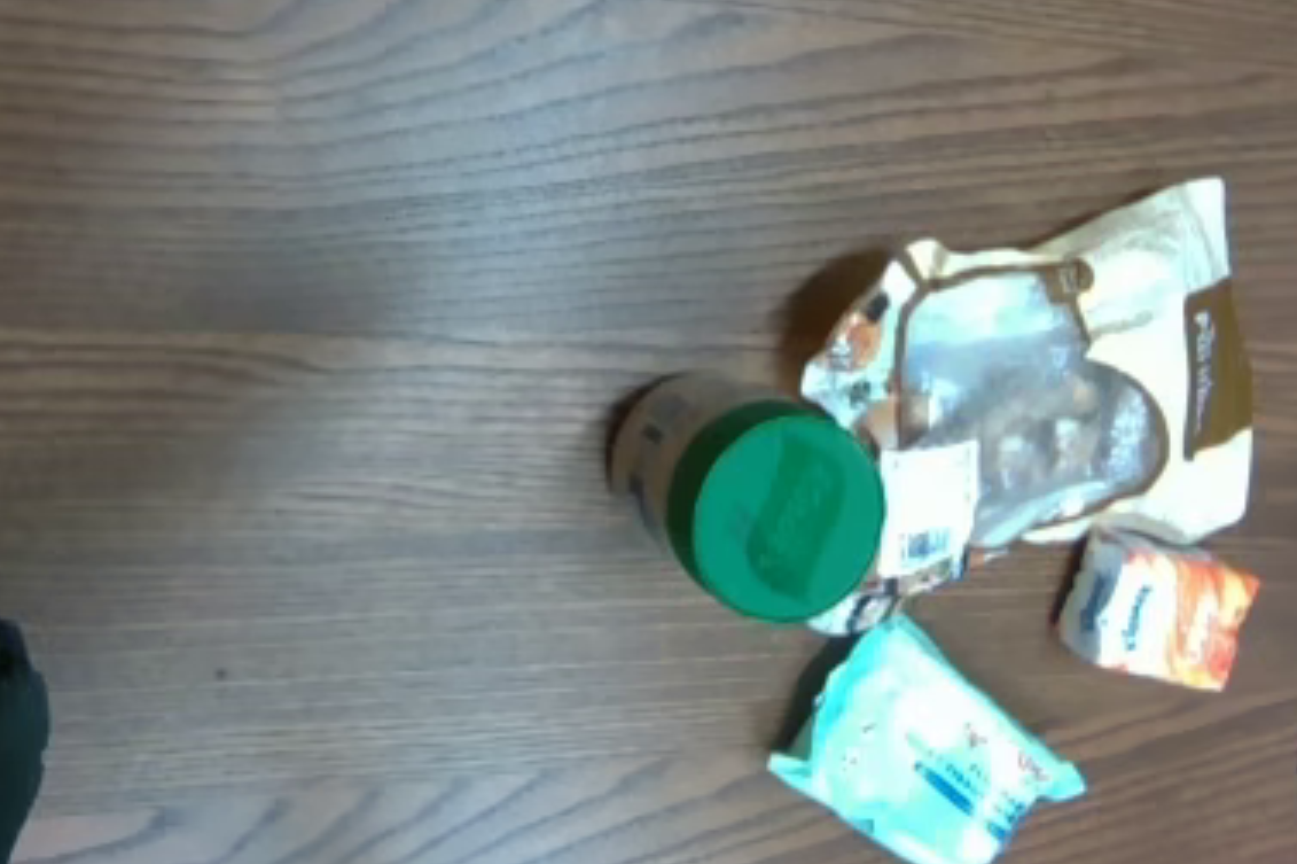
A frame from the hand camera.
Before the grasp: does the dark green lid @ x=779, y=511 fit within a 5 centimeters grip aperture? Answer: No.
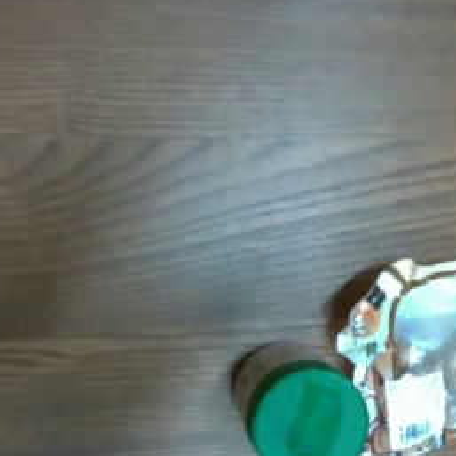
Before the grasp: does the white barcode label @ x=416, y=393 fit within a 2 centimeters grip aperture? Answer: No.
